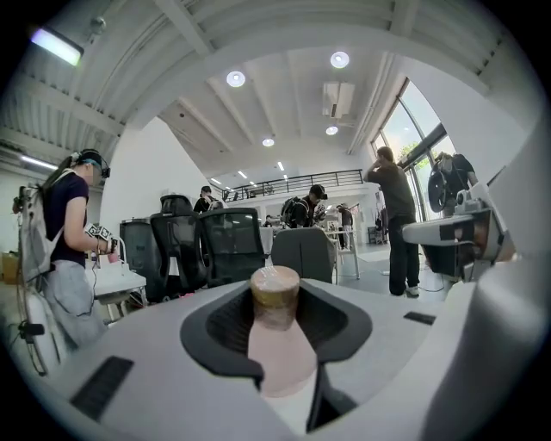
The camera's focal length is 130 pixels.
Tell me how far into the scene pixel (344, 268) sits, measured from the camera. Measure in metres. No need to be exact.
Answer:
2.4 m.
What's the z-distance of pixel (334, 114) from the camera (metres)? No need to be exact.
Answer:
4.0 m.
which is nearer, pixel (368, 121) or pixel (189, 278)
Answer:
Pixel (189, 278).
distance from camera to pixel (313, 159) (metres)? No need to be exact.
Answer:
6.3 m.
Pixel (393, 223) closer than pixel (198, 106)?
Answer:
Yes.
